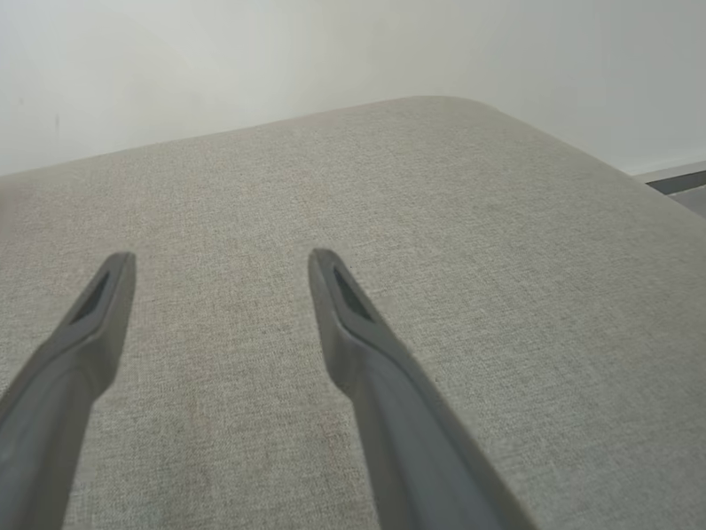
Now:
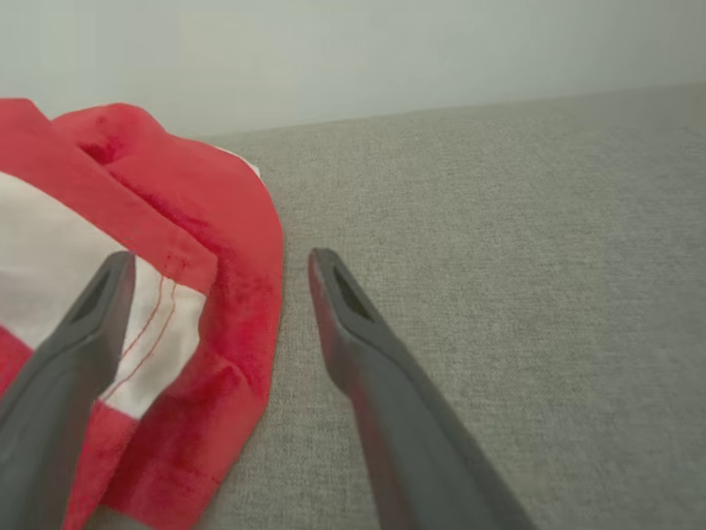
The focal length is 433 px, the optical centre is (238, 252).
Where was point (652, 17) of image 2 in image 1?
[315, 76]
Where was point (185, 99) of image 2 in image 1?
[0, 150]
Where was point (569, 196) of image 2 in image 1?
[205, 173]
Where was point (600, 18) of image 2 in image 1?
[283, 78]
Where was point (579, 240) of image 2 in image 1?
[198, 191]
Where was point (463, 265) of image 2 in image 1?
[134, 211]
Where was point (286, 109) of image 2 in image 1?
[86, 153]
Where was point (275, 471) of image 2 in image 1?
[5, 311]
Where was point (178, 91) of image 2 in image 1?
out of view
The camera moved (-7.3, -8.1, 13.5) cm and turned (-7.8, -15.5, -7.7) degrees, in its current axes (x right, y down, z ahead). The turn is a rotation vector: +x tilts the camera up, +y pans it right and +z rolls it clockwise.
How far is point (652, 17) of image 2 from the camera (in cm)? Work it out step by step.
Match in image 1: (315, 76)
Lens distortion: too large to triangulate
Depth by eye ≈ 35.3 cm
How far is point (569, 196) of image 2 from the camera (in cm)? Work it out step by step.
Match in image 1: (205, 173)
Lens distortion: small
Without the rotation = (205, 173) rotated by (7.8, 15.5, 7.7) degrees = (340, 112)
Parallax in x = 340 - 569 = -229 px
Pixels from centre = 340 - 238 = 102 px
Depth = (focal length · move right - pixels from centre · move ahead) / parallax = (433 · (-7.3) - 102 · 13.5) / (-229) = (-3160.9 - 1377) / (-229) = -4537.9 / (-229) = 19.8 cm
